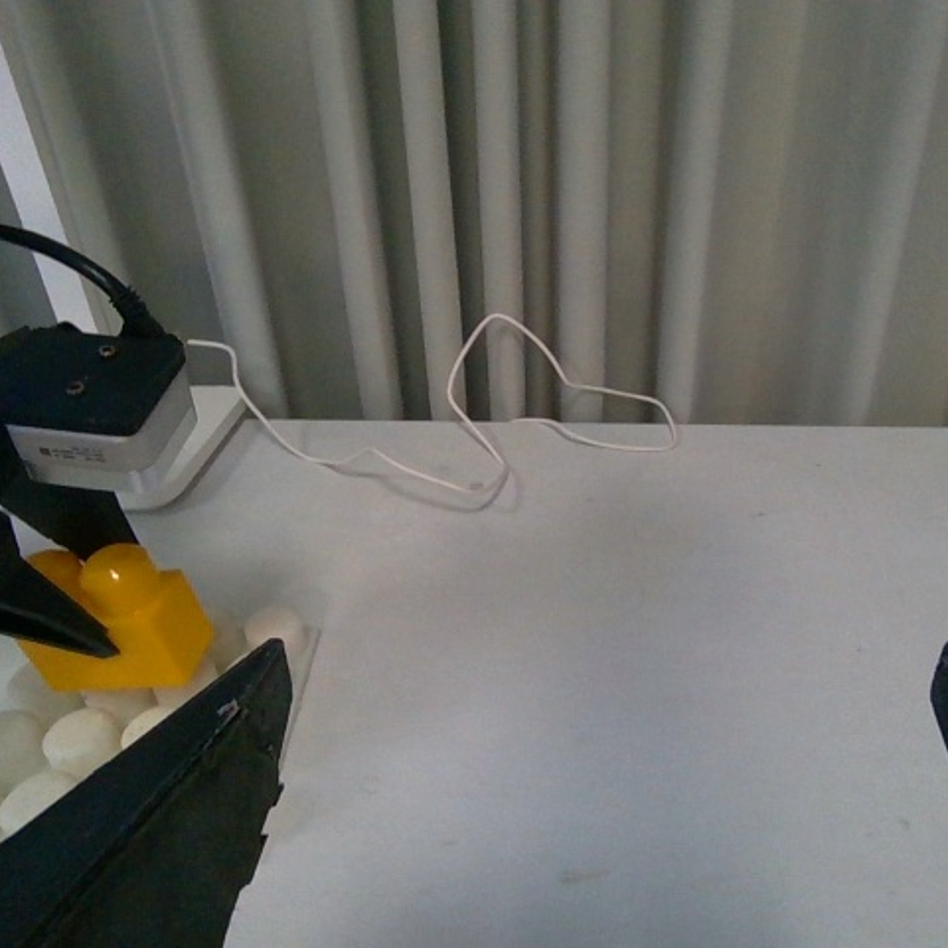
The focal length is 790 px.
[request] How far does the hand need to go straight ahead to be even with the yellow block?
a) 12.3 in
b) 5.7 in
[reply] b)
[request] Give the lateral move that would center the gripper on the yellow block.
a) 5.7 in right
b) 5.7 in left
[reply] b)
